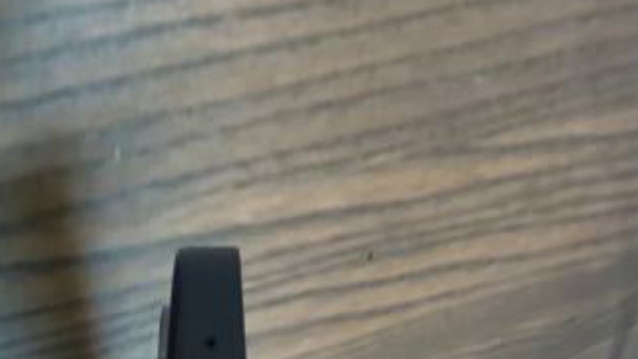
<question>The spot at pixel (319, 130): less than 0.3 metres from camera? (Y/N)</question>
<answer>Y</answer>
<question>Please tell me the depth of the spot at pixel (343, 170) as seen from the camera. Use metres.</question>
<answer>About 0.158 metres.</answer>
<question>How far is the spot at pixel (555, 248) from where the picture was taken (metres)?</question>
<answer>Approximately 0.215 metres.</answer>
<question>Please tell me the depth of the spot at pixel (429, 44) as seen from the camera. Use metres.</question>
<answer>Looks like 0.159 metres.</answer>
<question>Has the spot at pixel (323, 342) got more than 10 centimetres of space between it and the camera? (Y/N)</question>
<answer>Y</answer>
